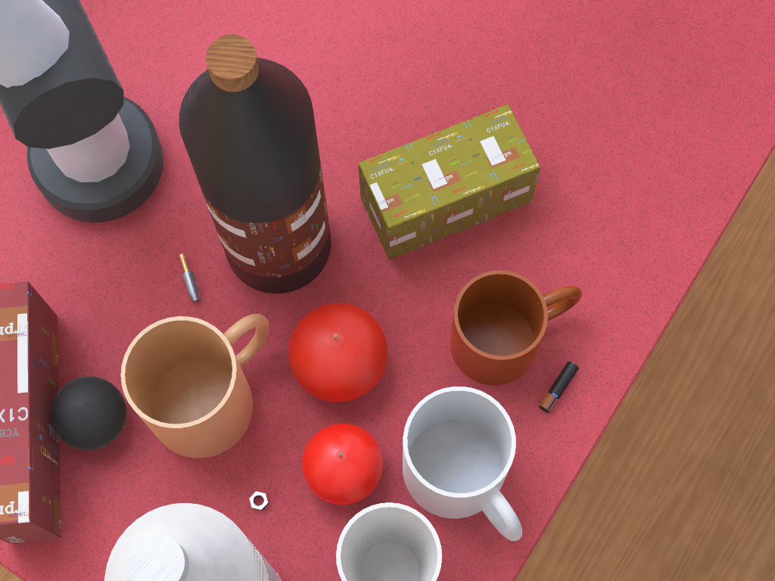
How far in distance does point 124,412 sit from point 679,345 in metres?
0.998

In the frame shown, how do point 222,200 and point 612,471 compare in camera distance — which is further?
point 612,471

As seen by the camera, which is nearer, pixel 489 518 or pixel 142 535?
pixel 142 535

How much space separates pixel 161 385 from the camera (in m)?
0.996

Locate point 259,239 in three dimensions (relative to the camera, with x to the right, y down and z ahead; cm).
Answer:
(-9.2, -3.7, 90.8)

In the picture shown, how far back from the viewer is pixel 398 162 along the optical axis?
0.982m

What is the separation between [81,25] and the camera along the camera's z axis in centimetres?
88.4

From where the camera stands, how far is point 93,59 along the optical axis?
871mm

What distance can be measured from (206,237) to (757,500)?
3.170 feet

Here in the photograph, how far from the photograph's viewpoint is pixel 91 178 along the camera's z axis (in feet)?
3.322

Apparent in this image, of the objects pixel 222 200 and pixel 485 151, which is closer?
pixel 222 200

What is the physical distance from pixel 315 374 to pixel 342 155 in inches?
8.53

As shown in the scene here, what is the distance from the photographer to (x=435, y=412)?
94.8cm

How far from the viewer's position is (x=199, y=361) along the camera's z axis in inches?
39.47

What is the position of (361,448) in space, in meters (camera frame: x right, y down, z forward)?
(-0.019, 0.117, 0.930)

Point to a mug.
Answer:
(503,324)

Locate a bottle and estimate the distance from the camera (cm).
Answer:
(258, 166), 79.9 cm

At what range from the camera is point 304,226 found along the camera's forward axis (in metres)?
0.918

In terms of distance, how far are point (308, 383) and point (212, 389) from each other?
0.092 meters
